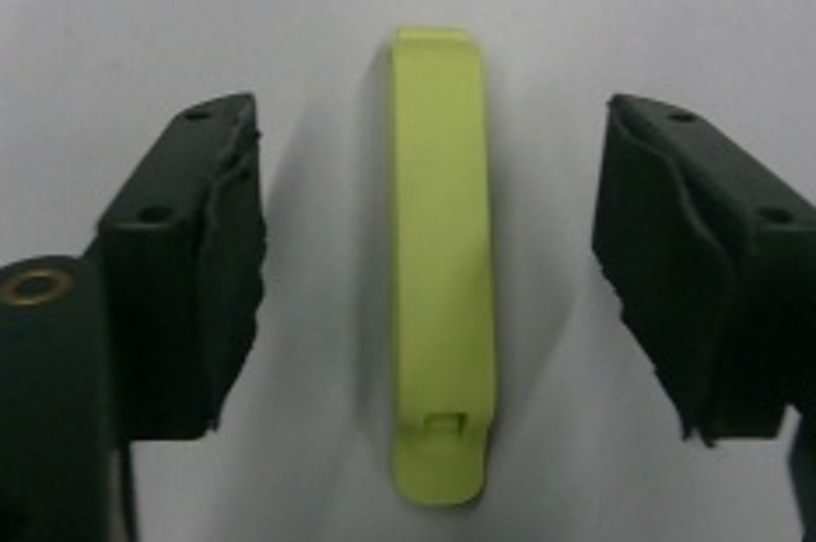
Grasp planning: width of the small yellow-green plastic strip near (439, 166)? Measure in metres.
0.013 metres.
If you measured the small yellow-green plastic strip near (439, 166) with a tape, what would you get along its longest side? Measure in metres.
0.067 metres.
